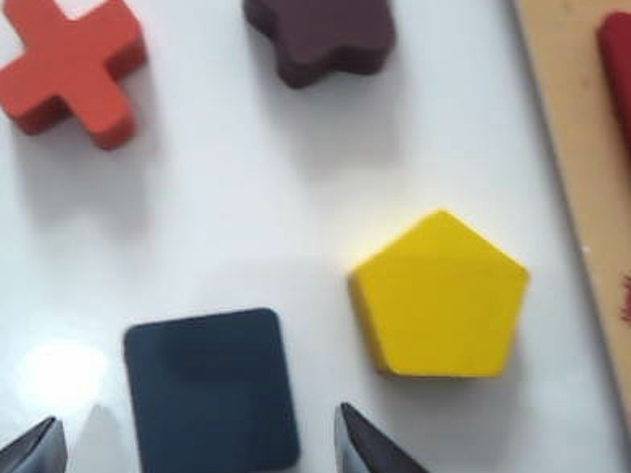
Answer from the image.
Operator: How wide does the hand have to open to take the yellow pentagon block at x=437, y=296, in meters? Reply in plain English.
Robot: To fit around the yellow pentagon block at x=437, y=296, the fingers should spread 0.035 meters.
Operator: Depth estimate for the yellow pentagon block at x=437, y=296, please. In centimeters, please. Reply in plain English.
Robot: In this image, the depth of the yellow pentagon block at x=437, y=296 is roughly 14.8 centimeters.
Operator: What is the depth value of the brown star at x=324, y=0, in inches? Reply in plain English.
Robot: Looking through the camera, the brown star at x=324, y=0 is about 6.0 inches away.
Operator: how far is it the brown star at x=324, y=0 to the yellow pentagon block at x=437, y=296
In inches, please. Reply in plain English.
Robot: A string stretched from the brown star at x=324, y=0 to the yellow pentagon block at x=437, y=296 would measure 2.6 inches.
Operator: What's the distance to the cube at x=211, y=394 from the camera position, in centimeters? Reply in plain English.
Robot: The z-distance from the camera to the cube at x=211, y=394 is 14.5 centimeters.
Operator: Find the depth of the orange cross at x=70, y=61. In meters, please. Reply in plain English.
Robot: The estimated depth of the orange cross at x=70, y=61 from the camera is 0.149 meters.
